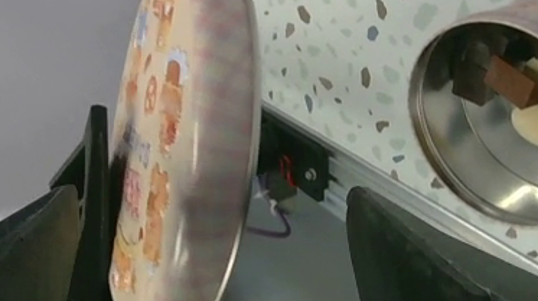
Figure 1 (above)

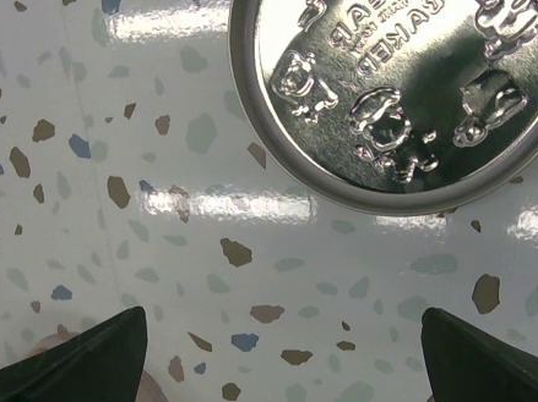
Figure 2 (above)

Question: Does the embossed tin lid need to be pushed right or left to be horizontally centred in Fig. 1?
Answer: right

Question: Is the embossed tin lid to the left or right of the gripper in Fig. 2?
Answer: right

